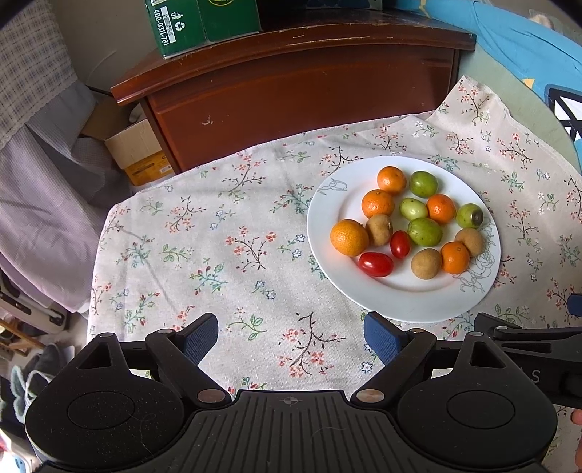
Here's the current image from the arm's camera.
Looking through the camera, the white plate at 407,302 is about 20.7 cm away.
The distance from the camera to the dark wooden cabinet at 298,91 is 30.0 cm.
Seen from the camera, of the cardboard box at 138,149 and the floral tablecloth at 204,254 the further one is the cardboard box.
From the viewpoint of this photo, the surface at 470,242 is 21.1 cm away.
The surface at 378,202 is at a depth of 24.7 cm.
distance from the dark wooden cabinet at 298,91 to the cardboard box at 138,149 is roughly 31.3 cm
